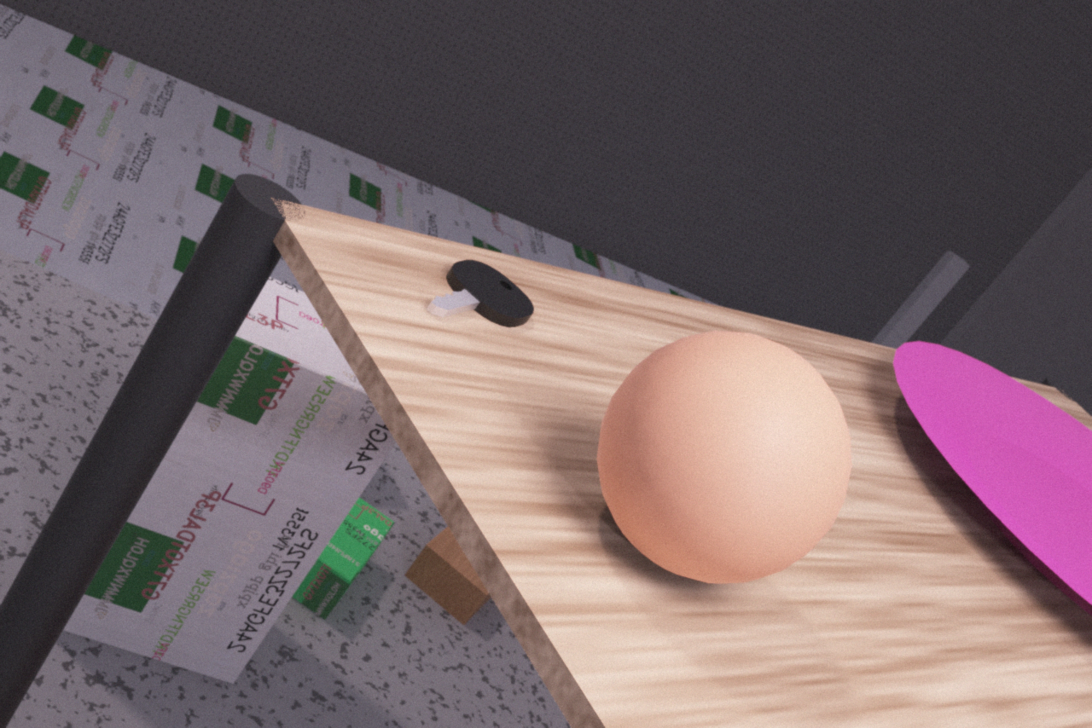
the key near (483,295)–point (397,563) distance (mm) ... 448
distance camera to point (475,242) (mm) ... 3658
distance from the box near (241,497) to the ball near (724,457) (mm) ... 348
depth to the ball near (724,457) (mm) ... 278
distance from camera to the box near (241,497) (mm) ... 581
